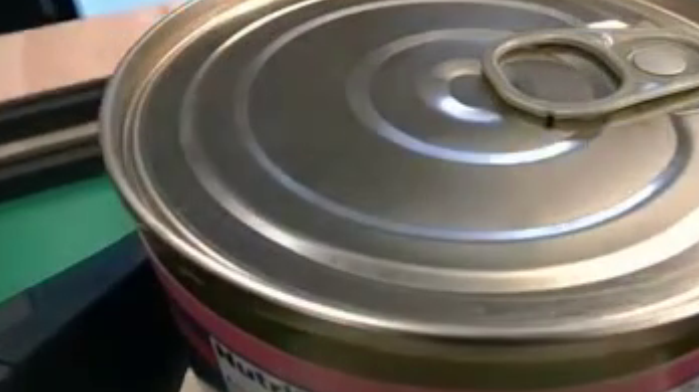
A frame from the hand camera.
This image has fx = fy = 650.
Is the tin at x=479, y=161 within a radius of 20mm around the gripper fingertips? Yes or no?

No

